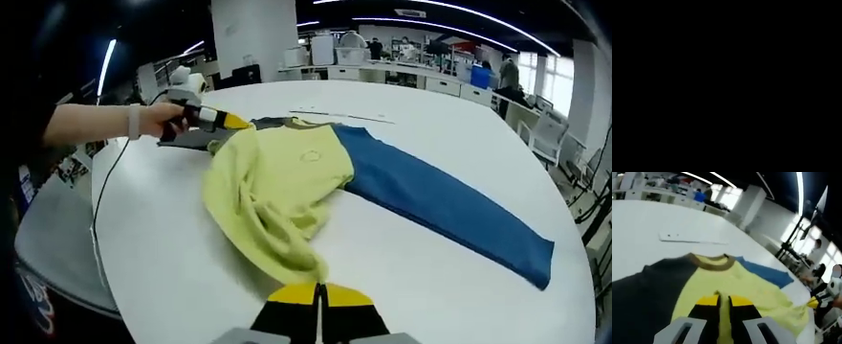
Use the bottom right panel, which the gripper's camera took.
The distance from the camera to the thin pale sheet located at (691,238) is 28 cm.
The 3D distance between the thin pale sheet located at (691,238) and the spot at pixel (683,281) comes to 17 cm.
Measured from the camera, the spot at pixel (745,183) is 374 cm away.
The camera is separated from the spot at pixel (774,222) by 389 cm.
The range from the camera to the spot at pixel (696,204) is 180 cm.
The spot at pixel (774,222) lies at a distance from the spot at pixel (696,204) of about 370 cm.
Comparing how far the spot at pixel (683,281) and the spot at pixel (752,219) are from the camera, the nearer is the spot at pixel (683,281).
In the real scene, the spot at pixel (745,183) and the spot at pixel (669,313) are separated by 551 cm, point to point.
